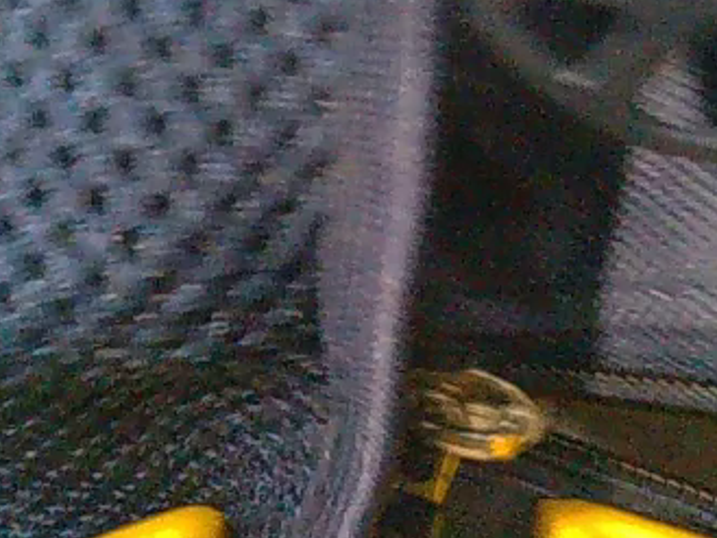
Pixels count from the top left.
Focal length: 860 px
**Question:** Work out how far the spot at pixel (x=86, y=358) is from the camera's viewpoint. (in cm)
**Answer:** Roughly 11.0 cm

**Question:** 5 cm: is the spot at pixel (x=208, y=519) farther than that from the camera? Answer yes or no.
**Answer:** Yes

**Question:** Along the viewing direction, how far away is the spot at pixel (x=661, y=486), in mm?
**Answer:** Roughly 87 mm

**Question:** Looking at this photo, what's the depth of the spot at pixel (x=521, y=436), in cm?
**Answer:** Roughly 8.9 cm

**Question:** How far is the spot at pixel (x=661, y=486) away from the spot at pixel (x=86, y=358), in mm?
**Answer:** Roughly 70 mm

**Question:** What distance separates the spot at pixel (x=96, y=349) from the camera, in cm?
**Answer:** Roughly 11.0 cm

